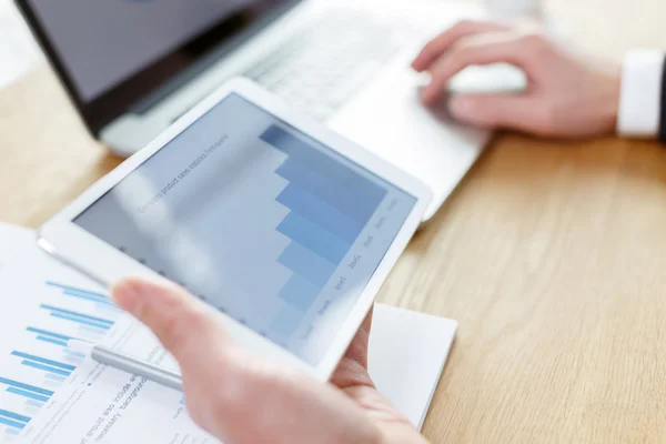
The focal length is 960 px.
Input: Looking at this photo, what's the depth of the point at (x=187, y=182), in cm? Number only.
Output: 59
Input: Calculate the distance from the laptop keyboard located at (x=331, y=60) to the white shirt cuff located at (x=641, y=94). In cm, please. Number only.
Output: 29
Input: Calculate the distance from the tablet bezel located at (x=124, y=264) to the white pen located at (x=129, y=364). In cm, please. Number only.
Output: 11
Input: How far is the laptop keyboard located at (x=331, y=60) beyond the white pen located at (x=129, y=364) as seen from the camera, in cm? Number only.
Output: 32
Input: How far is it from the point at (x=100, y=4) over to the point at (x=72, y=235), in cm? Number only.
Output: 32
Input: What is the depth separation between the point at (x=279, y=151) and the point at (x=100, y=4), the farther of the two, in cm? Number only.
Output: 15
